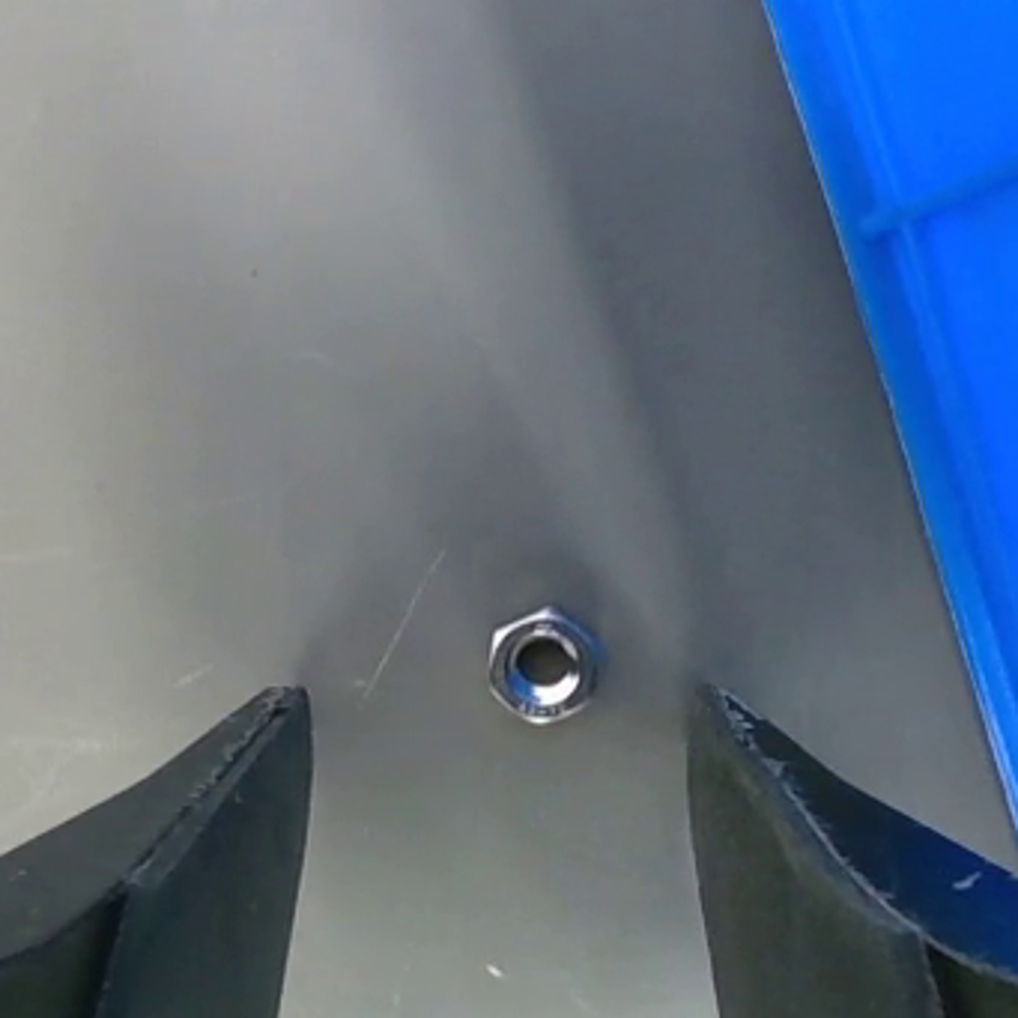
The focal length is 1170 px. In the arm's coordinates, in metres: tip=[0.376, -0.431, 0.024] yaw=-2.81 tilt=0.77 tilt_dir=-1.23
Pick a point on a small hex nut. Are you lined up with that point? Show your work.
Small hex nut: pixel (541, 670)
Spot straight below the gripper: (494, 712)
Error right in the picture ≈ 0.006 m
Error up in the picture ≈ 0.005 m
Picture right, in the arm's axes = (cos(yaw), sin(yaw)) = (cos(-2.81), sin(-2.81)) = (-0.946, -0.326)
Picture up, in the arm's axes = (-sin(yaw), cos(yaw)) = (0.326, -0.946)
Move = error right · picture right + error up · picture up = 0.006 · (-0.946, -0.326) + 0.005 · (0.326, -0.946) = (-0.004, -0.007) m
New position = tip + move = (0.376, -0.431) + (-0.004, -0.007) = (0.372, -0.438) m
Distance to move = √((-0.004)² + (-0.007)²) = 0.008 m
Lined up (within 0.02 m)? 0.008 < 0.02, so yes
